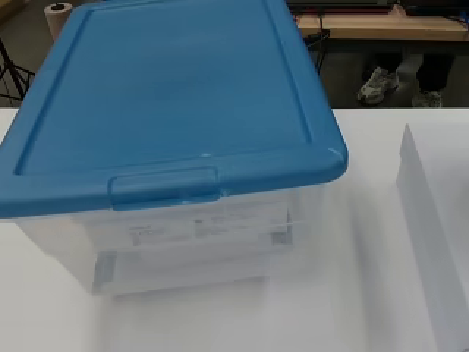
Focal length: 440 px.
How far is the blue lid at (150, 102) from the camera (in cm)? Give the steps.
Actual span ≈ 28.9 cm
Edges: (19, 112), (322, 91)
Span in pixels = √((322 - 19)² + (112 - 91)²) = 304 px
Depth = focal length × actual span / span in pixels = 440 × 28.9 / 304 = 41.8 cm
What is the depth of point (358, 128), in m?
0.718
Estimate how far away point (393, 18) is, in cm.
118.2
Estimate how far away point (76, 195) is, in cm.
33.6
